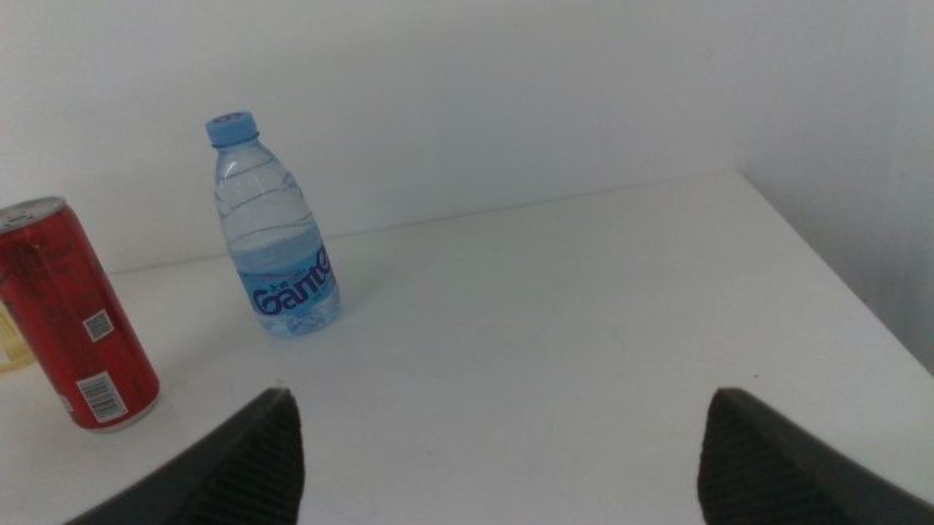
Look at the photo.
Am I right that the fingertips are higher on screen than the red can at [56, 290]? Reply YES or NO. NO
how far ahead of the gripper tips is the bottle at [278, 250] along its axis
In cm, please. 34 cm
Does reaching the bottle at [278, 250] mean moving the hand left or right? Left
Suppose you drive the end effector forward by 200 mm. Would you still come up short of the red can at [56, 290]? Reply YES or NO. YES
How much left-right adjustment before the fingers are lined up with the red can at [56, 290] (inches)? Left by 10 in
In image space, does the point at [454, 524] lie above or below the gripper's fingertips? Below
